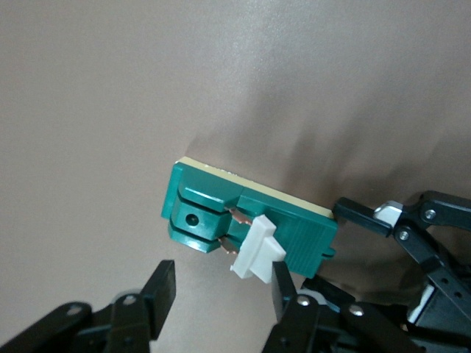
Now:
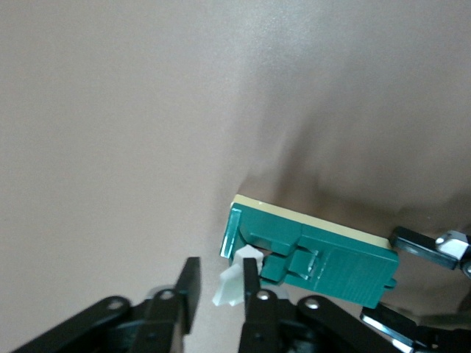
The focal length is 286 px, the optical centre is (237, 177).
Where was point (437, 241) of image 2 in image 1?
[375, 210]
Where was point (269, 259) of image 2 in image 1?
[204, 215]
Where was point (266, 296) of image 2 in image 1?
on the gripper
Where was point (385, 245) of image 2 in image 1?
[328, 215]
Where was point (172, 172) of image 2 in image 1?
[122, 131]
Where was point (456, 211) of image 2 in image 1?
[398, 184]
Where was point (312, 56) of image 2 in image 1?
[262, 17]
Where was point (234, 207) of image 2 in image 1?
[177, 165]
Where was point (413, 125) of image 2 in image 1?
[358, 92]
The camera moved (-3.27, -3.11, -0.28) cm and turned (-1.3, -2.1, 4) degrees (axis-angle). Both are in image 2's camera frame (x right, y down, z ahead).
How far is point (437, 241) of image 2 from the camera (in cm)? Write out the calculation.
Match in image 1: (375, 210)
Lens distortion: small
Corrected for the turn = (375, 210) rotated by (1.3, 2.1, -4) degrees = (390, 194)
Disparity in x = 390 - 437 = -47 px
Pixels from centre = 390 - 237 = 153 px
Depth = (focal length * move right - pixels from centre * move ahead) / disparity = (286 * (-3.27) - 153 * (-0.28)) / (-47) = (-935.22 - (-42.84)) / (-47) = -892.38 / (-47) = 19.0 cm
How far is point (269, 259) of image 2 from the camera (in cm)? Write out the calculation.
Match in image 1: (204, 215)
Lens distortion: small
Corrected for the turn = (204, 215) rotated by (1.3, 2.1, -4) degrees = (217, 210)
Disparity in x = 217 - 269 = -52 px
Pixels from centre = 217 - 237 = -20 px
Depth = (focal length * move right - pixels from centre * move ahead) / disparity = (286 * (-3.27) - (-20) * (-0.28)) / (-52) = (-935.22 - 5.6) / (-52) = -940.82 / (-52) = 18.1 cm
